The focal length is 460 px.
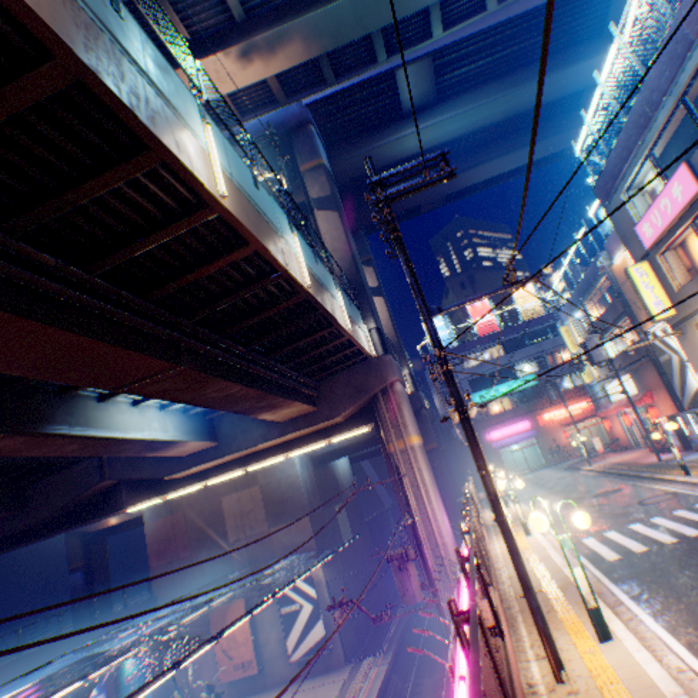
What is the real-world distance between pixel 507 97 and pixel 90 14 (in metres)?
29.7

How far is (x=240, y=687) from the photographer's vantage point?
31.0 metres

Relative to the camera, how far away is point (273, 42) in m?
20.3

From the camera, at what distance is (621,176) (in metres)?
17.5

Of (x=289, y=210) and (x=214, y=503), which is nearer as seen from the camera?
(x=289, y=210)

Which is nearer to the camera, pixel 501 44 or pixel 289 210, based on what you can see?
pixel 289 210

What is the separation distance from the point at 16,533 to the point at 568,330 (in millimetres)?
41739

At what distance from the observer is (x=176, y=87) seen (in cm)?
849

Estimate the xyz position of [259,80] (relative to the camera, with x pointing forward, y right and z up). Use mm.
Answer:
(21990, -4379, 13211)

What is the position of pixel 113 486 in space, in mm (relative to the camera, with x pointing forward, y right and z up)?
(26478, -12923, -7479)

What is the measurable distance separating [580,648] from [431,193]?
1383 inches

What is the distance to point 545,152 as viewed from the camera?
36342mm

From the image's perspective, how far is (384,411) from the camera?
22392 millimetres

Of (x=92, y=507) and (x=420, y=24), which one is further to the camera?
(x=92, y=507)

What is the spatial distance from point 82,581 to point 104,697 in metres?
15.3

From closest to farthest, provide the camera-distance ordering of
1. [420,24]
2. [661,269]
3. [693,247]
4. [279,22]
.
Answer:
[693,247] → [661,269] → [279,22] → [420,24]

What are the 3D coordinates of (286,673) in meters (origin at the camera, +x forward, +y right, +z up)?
(30.47, -3.88, -20.45)

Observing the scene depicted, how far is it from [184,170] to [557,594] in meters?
11.8

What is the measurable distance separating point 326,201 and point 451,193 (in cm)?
2003

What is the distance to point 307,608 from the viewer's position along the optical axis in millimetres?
30124

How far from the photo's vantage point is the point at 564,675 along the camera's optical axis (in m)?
6.97

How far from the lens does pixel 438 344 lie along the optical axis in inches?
334

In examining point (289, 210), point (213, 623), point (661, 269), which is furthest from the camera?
point (213, 623)
